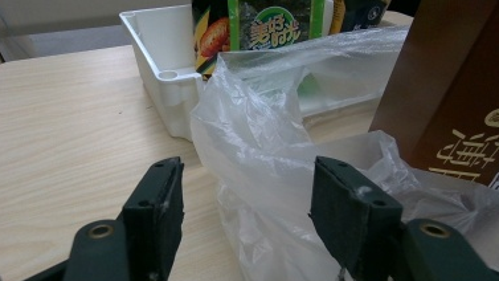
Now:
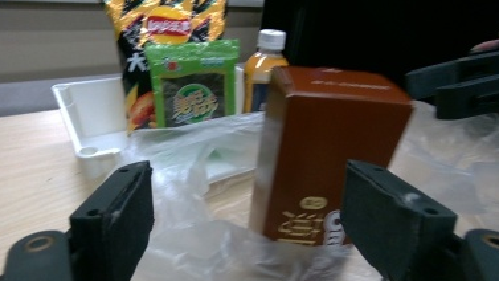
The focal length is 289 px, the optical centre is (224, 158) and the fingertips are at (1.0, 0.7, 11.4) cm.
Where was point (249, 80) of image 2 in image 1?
[341, 1]
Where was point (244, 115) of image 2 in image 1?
[354, 33]
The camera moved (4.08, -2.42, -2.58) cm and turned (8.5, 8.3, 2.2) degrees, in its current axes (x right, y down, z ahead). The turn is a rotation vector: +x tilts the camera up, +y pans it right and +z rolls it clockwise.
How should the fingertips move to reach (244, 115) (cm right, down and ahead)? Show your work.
Match in image 1: (354, 33)
Lens distortion: small
With the camera's turn undone = (354, 33) rotated by (-8.5, -8.3, -2.2) degrees = (298, 82)
Shift in x = 298 - 244 = 54 px
Pixels from centre = 298 - 224 = 74 px
Depth = (focal length * move right - pixels from centre * move ahead) / shift = (289 * 4.08 - 74 * (-2.58)) / 54 = (1179.12 - (-190.92)) / 54 = 1370.04 / 54 = 25.4 cm
Right of the camera = (x - centre x) * depth / focal length = (244 - 224) * 25.4 / 289 = 1.8 cm
Down from the camera = (y - centre y) * depth / focal length = (115 - 158) * 25.4 / 289 = -3.8 cm
Offset = (right, down, depth) - fingertips = (1.8, -3.8, 25.4) - (1.0, 0.7, 11.4) = (0.8, -4.5, 14.0) cm
Between the fingers? no
